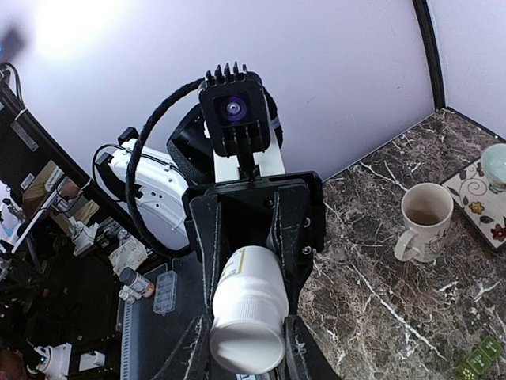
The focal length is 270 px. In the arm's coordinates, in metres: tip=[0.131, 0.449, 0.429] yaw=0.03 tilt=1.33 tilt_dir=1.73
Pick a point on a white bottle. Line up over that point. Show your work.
White bottle: pixel (250, 302)
Spot straight below the gripper: (246, 328)
Gap right in the image: about 0.006 m
Gap up in the image: about 0.006 m
Image right, in the arm's axes = (cos(yaw), sin(yaw)) = (cos(0.03), sin(0.03)) = (1.000, 0.030)
Image up, in the arm's axes = (-sin(yaw), cos(yaw)) = (-0.030, 1.000)
Move = gap right * image right + gap up * image up = 0.006 * (1.000, 0.030) + 0.006 * (-0.030, 1.000) = (0.006, 0.006) m
Goal = tip + move = (0.131, 0.449) + (0.006, 0.006) = (0.137, 0.455) m
Length of the move = sqrt(0.006^2 + 0.006^2) = 0.008 m
Lined up to begin with (within 0.02 m)? 0.008 < 0.02, so yes
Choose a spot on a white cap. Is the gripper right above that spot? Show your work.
White cap: pixel (247, 344)
Spot straight below the gripper: (246, 328)
Gap right in the image: about 0.004 m
Gap up in the image: about -0.009 m
Image right, in the arm's axes = (cos(yaw), sin(yaw)) = (cos(0.03), sin(0.03)) = (1.000, 0.030)
Image up, in the arm's axes = (-sin(yaw), cos(yaw)) = (-0.030, 1.000)
Move = gap right * image right + gap up * image up = 0.004 * (1.000, 0.030) + (-0.009) * (-0.030, 1.000) = (0.004, -0.009) m
Goal = tip + move = (0.131, 0.449) + (0.004, -0.009) = (0.135, 0.440) m
Length of the move = sqrt(0.004^2 + (-0.009)^2) = 0.010 m
Lined up (within 0.02 m)? 0.010 < 0.02, so yes
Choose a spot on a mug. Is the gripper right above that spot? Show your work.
Mug: pixel (428, 202)
Spot straight below the gripper: (246, 328)
Gap right in the image: about 0.197 m
Gap up in the image: about 0.253 m
Image right, in the arm's axes = (cos(yaw), sin(yaw)) = (cos(0.03), sin(0.03)) = (1.000, 0.030)
Image up, in the arm's axes = (-sin(yaw), cos(yaw)) = (-0.030, 1.000)
Move = gap right * image right + gap up * image up = 0.197 * (1.000, 0.030) + 0.253 * (-0.030, 1.000) = (0.189, 0.259) m
Goal = tip + move = (0.131, 0.449) + (0.189, 0.259) = (0.320, 0.708) m
Length of the move = sqrt(0.189^2 + 0.259^2) = 0.321 m
Lined up (within 0.02 m)? 0.321 >= 0.02, so no
